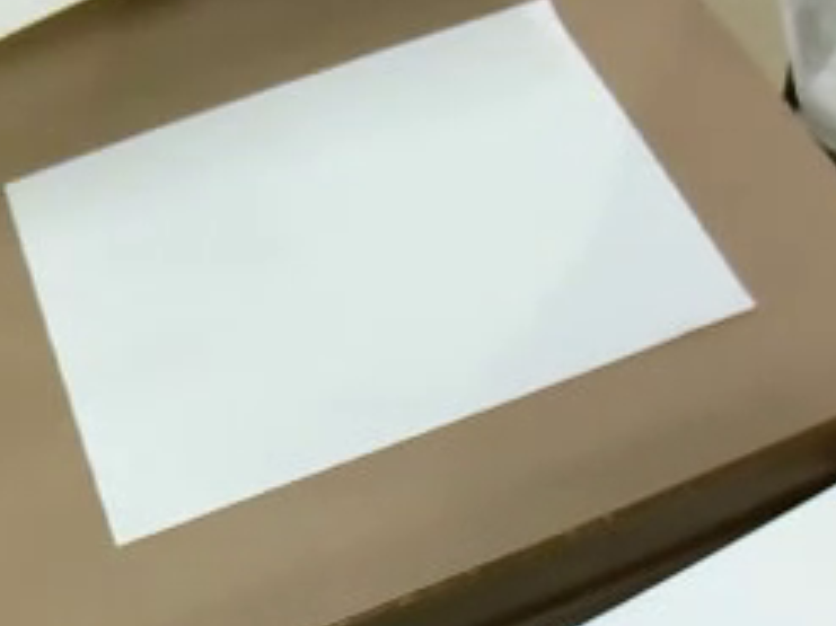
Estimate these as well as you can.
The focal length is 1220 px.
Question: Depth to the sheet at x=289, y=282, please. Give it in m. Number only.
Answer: 0.543

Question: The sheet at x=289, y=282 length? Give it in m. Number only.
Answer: 0.295

